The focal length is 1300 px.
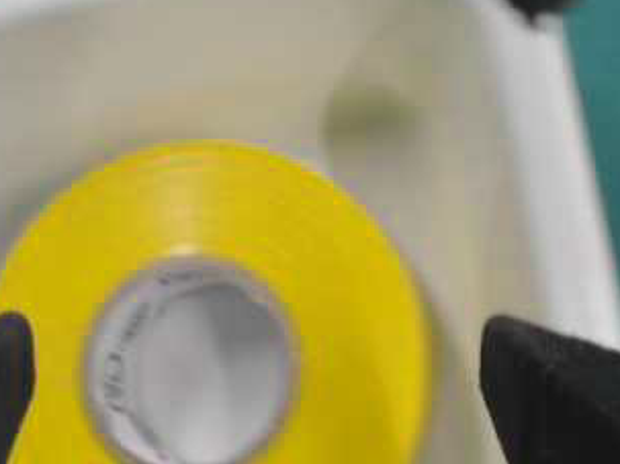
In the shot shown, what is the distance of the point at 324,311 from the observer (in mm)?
195

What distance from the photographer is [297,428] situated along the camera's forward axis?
193 mm

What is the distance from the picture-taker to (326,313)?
195 millimetres

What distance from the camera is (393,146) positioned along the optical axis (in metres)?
0.22

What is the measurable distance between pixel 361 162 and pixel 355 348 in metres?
0.04

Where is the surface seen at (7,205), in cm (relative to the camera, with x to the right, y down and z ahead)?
(-5.4, -0.5, 23.1)

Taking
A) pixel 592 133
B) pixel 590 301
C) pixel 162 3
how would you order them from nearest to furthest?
pixel 590 301 → pixel 162 3 → pixel 592 133

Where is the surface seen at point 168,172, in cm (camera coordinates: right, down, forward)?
(-2.2, -0.9, 20.3)

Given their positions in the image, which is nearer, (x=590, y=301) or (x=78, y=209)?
(x=590, y=301)

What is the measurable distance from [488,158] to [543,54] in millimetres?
18

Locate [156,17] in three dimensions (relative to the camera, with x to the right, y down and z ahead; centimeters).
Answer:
(-2.3, -3.2, 19.6)

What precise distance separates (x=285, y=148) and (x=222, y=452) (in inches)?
2.08

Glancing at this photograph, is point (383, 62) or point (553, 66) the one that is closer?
point (553, 66)

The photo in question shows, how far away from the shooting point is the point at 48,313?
0.20 m

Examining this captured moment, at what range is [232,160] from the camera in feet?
0.66

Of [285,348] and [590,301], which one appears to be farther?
[285,348]

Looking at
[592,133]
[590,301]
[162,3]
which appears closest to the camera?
[590,301]

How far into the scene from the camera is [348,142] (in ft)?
0.72

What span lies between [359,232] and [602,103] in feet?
0.16

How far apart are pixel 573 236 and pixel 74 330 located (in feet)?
0.26

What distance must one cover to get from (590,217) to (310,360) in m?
0.05

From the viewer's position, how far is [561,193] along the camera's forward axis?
173mm

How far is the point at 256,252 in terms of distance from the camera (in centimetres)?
19.8
